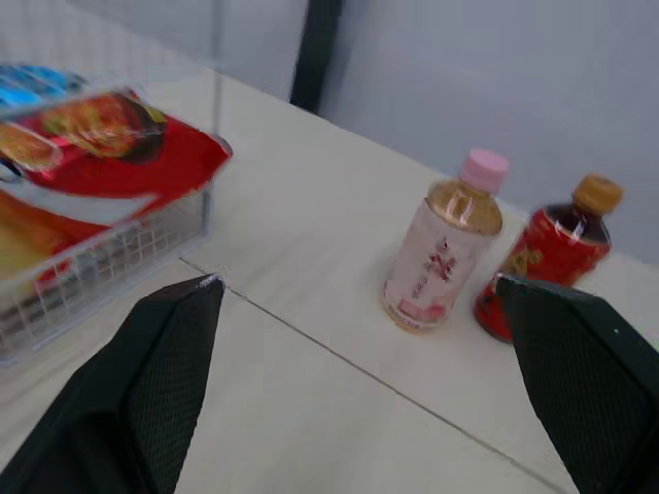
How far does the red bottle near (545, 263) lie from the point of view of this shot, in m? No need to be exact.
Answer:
0.31 m
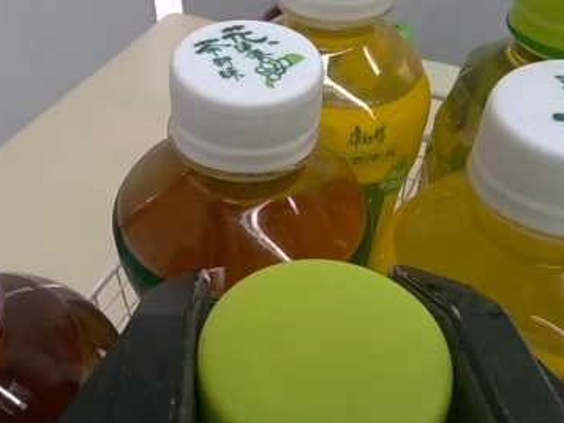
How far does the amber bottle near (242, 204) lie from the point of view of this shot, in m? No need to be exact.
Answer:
0.14 m
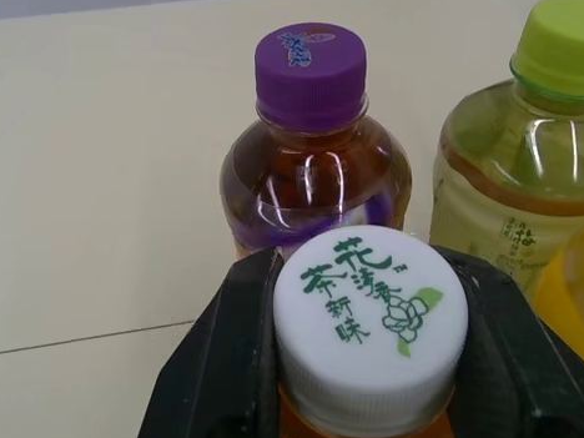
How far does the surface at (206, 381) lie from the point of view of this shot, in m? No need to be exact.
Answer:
0.06 m
